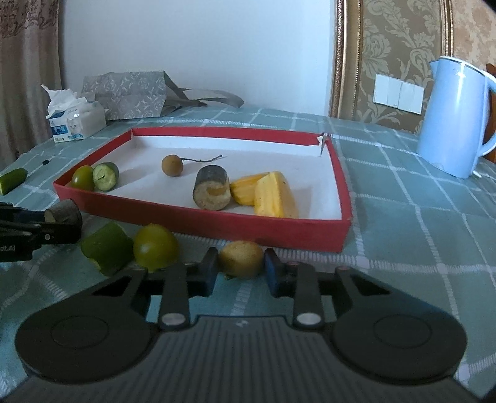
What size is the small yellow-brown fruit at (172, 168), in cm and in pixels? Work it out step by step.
Real size ≈ 2.6 cm
Opposite edges: (172, 154), (172, 176)
Apparent size = 176 - 154 = 22 px
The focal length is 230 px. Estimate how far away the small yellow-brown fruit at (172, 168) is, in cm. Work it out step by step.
Depth = focal length * real size / apparent size = 230 * 2.6 / 22 = 27.2 cm
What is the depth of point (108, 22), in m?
0.653
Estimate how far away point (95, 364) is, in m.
0.033
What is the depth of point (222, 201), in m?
0.215
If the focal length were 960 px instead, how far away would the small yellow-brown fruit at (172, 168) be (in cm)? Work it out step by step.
Depth = focal length * real size / apparent size = 960 * 2.6 / 22 = 113.5 cm
